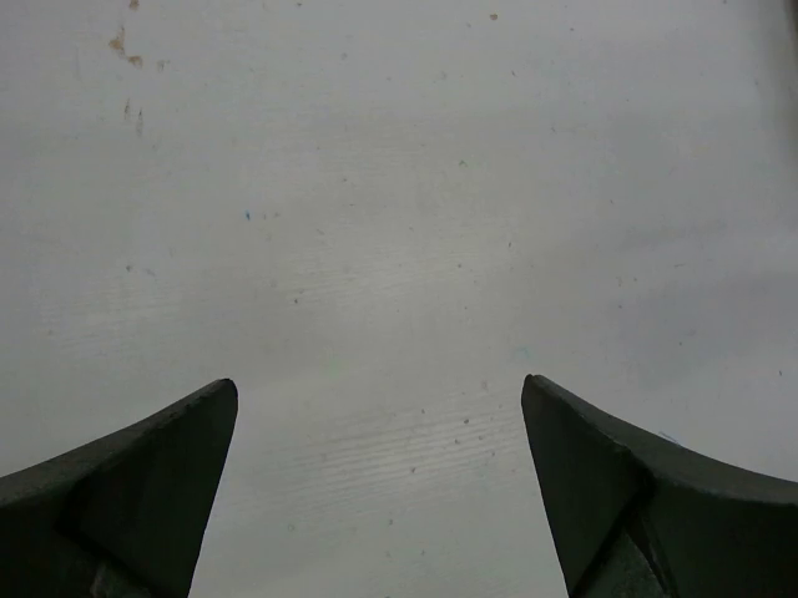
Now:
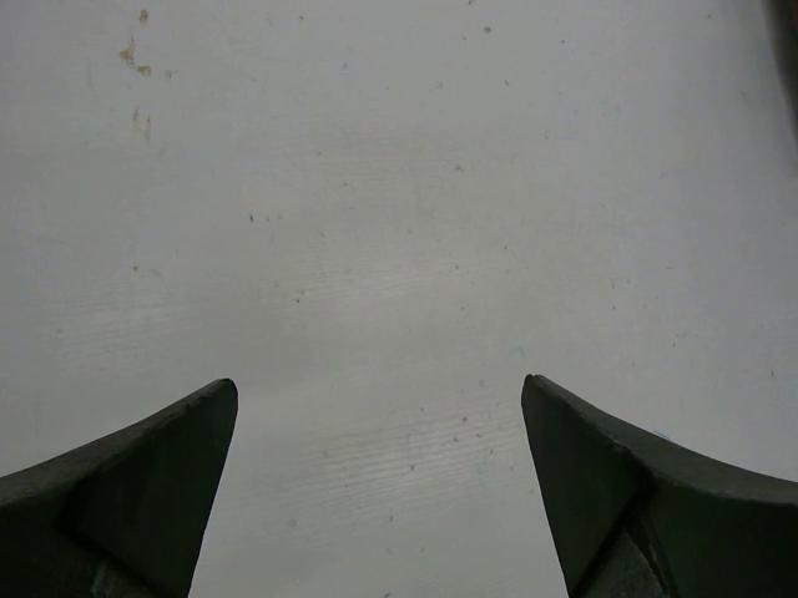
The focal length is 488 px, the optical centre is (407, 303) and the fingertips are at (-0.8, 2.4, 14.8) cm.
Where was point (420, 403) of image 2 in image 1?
[421, 405]
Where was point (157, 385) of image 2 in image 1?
[153, 386]
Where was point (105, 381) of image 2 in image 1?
[99, 383]
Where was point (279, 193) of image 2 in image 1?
[277, 190]
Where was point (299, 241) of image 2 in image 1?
[298, 239]
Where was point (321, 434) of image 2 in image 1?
[320, 436]
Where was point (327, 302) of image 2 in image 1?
[326, 301]
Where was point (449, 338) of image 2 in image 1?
[451, 338]
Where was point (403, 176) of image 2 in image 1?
[404, 171]
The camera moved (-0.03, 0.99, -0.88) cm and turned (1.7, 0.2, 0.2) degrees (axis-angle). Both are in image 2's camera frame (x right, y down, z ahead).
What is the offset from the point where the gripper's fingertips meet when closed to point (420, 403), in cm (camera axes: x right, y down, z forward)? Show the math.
Match in image 1: (421, 405)
Lens distortion: small
Without the rotation = (421, 405) rotated by (-1.7, -0.2, -0.2) degrees = (420, 420)
Shift in y = 420 - 403 = 17 px
Pixels from centre = 420 - 303 = 117 px
Depth = (focal length * move down - pixels from centre * move ahead) / shift = (488 * 0.99 - 117 * (-0.88)) / 17 = (483.12 - (-102.96)) / 17 = 586.08 / 17 = 34.5 cm
Right of the camera = (x - centre x) * depth / focal length = (420 - 407) * 34.5 / 488 = 0.9 cm
Down from the camera = (y - centre y) * depth / focal length = (403 - 303) * 34.5 / 488 = 7.1 cm
Offset = (right, down, depth) - fingertips = (0.9, 7.1, 34.5) - (-0.8, 2.4, 14.8) = (1.7, 4.7, 19.7) cm
Between the fingers? no
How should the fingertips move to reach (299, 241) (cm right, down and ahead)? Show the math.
Match in image 1: (298, 239)
Lens distortion: small
Without the rotation = (298, 239) rotated by (-1.7, -0.2, -0.2) degrees = (296, 254)
Shift in y = 254 - 241 = 13 px
Pixels from centre = 254 - 303 = -49 px
Depth = (focal length * move down - pixels from centre * move ahead) / shift = (488 * 0.99 - (-49) * (-0.88)) / 13 = (483.12 - 43.12) / 13 = 440 / 13 = 33.8 cm
Right of the camera = (x - centre x) * depth / focal length = (299 - 407) * 33.8 / 488 = -7.5 cm
Down from the camera = (y - centre y) * depth / focal length = (241 - 303) * 33.8 / 488 = -4.3 cm
Offset = (right, down, depth) - fingertips = (-7.5, -4.3, 33.8) - (-0.8, 2.4, 14.8) = (-6.7, -6.7, 19.0) cm
Between the fingers? no
